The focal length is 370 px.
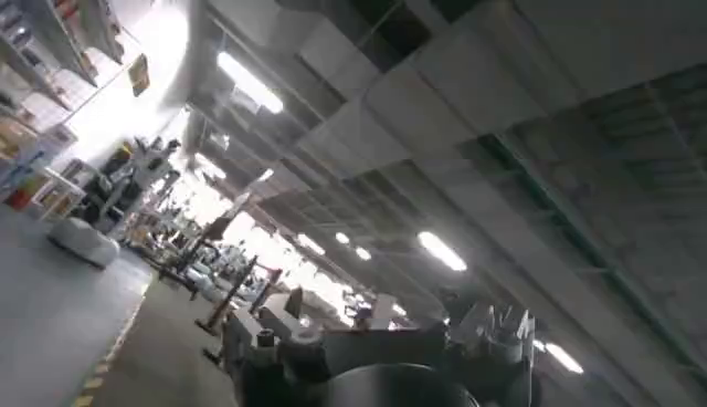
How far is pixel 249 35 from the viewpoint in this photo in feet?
17.746

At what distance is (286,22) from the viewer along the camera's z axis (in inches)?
182.37

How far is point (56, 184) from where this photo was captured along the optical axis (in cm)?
427.3

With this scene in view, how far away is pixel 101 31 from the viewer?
2.905 m

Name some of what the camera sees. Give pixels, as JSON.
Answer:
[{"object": "ceiling", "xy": [464, 133]}]

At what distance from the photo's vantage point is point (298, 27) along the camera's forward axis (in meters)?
4.547

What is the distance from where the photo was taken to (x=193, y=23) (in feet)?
18.386

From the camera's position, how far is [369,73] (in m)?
4.392

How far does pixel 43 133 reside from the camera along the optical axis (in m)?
3.382

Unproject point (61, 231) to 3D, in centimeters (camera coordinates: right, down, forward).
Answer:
(-300.7, 21.1, 366.4)
